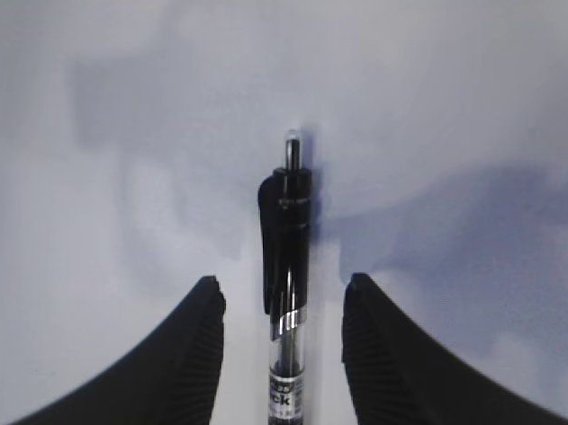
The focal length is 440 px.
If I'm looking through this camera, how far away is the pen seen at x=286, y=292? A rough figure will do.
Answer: Depth: 13 centimetres.
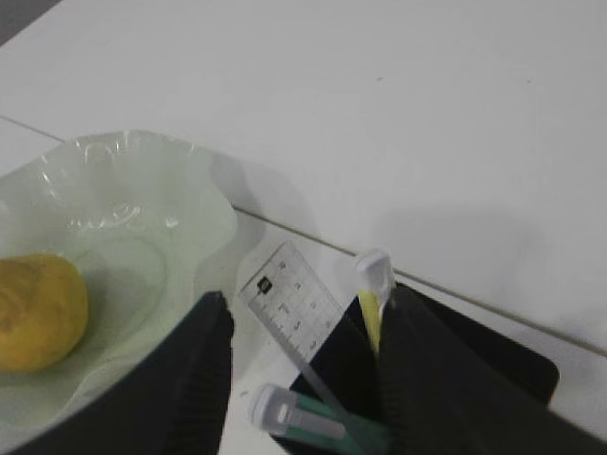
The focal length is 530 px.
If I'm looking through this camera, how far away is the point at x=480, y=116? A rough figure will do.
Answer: Depth: 39 centimetres.
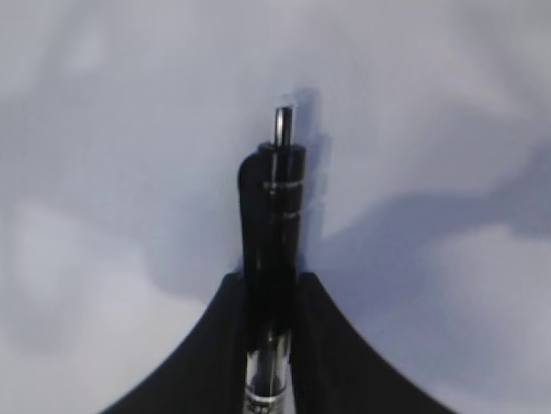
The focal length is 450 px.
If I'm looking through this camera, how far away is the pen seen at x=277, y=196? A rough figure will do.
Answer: Depth: 10 centimetres.
